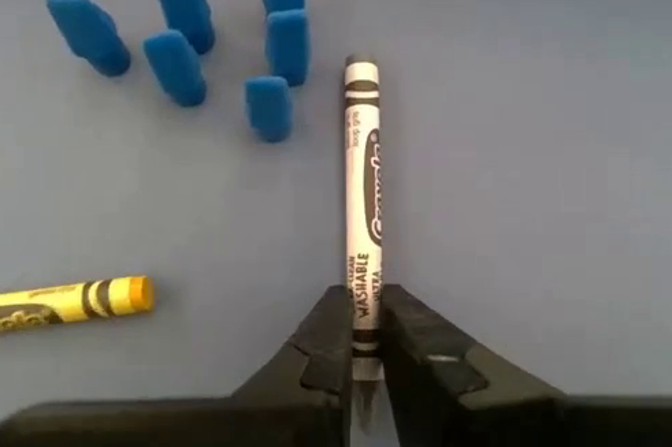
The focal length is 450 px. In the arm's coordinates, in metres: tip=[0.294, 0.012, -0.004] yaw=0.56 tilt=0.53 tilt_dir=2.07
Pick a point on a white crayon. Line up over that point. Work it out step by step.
White crayon: pixel (363, 219)
Where the gripper would land: (365, 314)
Error right in the picture ≈ -0.001 m
Error up in the picture ≈ 0.023 m
Picture right, in the arm's axes = (cos(yaw), sin(yaw)) = (cos(0.56), sin(0.56)) = (0.847, 0.531)
Picture up, in the arm's axes = (-sin(yaw), cos(yaw)) = (-0.531, 0.847)
Move = error right × picture right + error up × picture up = -0.001 × (0.847, 0.531) + 0.023 × (-0.531, 0.847) = (-0.013, 0.019) m
New position = tip + move = (0.294, 0.012) + (-0.013, 0.019) = (0.281, 0.031) m
Length of the move = √((-0.013)² + 0.019²) = 0.023 m
Lined up before the move (within 0.02 m)? 0.023 ≥ 0.02, so no
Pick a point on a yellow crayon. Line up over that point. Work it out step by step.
Yellow crayon: pixel (15, 310)
Where the gripper would land: (365, 314)
Error right in the picture ≈ -0.080 m
Error up in the picture ≈ 0.001 m
Picture right, in the arm's axes = (cos(yaw), sin(yaw)) = (cos(0.56), sin(0.56)) = (0.847, 0.531)
Picture up, in the arm's axes = (-sin(yaw), cos(yaw)) = (-0.531, 0.847)
Move = error right × picture right + error up × picture up = -0.080 × (0.847, 0.531) + 0.001 × (-0.531, 0.847) = (-0.068, -0.042) m
New position = tip + move = (0.294, 0.012) + (-0.068, -0.042) = (0.226, -0.030) m
Length of the move = √((-0.068)² + (-0.042)²) = 0.080 m
Lined up before the move (within 0.02 m)? 0.080 ≥ 0.02, so no
